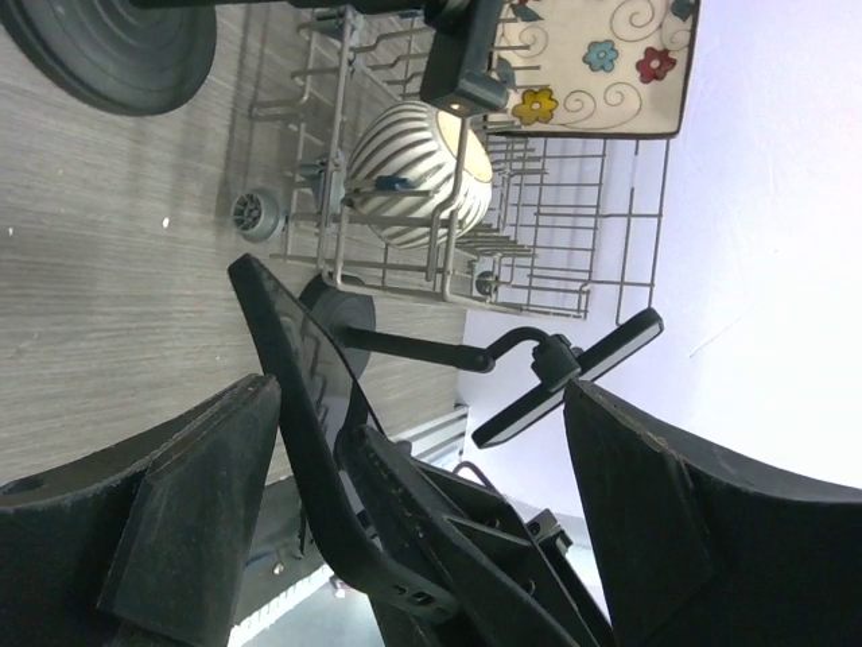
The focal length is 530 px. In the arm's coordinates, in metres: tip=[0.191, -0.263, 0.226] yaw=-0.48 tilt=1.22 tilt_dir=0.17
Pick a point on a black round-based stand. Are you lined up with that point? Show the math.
Black round-based stand: pixel (132, 61)
Spot straight below the gripper: (310, 371)
Error right in the picture ≈ 0.071 m, after correcting for the viewing angle (in raw pixels, the point is left of the landing spot)
Error up in the picture ≈ 0.113 m
Picture right, in the arm's axes = (cos(yaw), sin(yaw)) = (cos(-0.48), sin(-0.48)) = (0.887, -0.462)
Picture up, in the arm's axes = (-sin(yaw), cos(yaw)) = (0.462, 0.887)
Move = error right × picture right + error up × picture up = 0.071 × (0.887, -0.462) + 0.113 × (0.462, 0.887) = (0.115, 0.067) m
Target = tip + move = (0.191, -0.263) + (0.115, 0.067) = (0.306, -0.196) m
Distance to move = √(0.115² + 0.067²) = 0.133 m
Lined up (within 0.02 m)? 0.133 ≥ 0.02, so no
